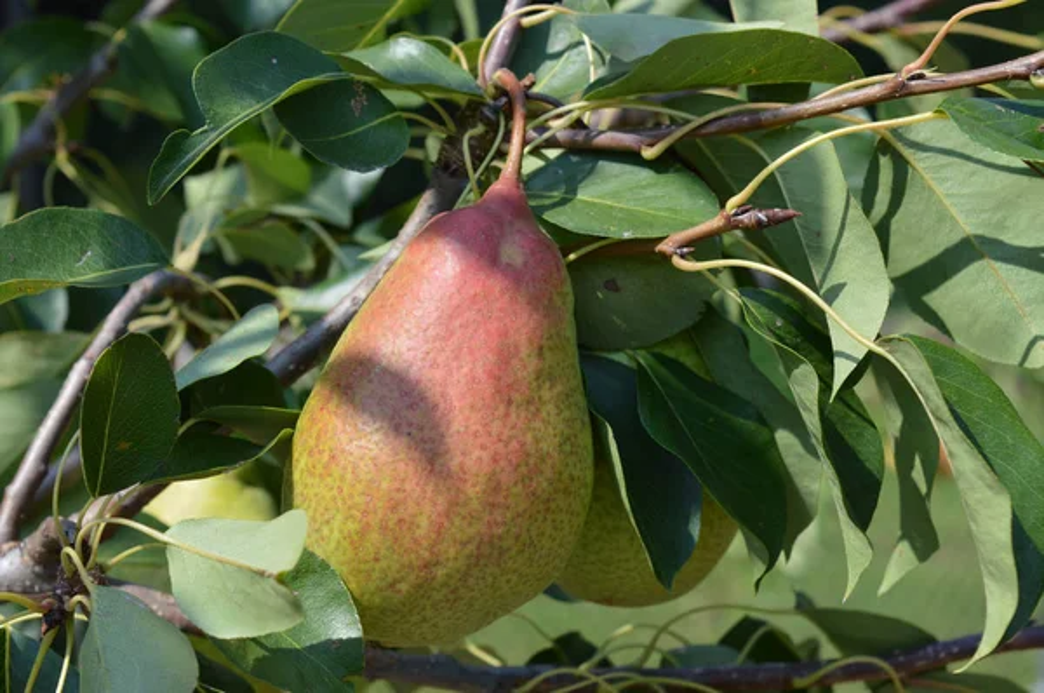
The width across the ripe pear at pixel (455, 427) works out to 0.06 m.
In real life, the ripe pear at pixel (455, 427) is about 0.12 m long.
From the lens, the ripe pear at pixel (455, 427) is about 0.41 m away.
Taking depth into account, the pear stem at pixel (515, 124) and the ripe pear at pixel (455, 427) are 0.08 m apart.
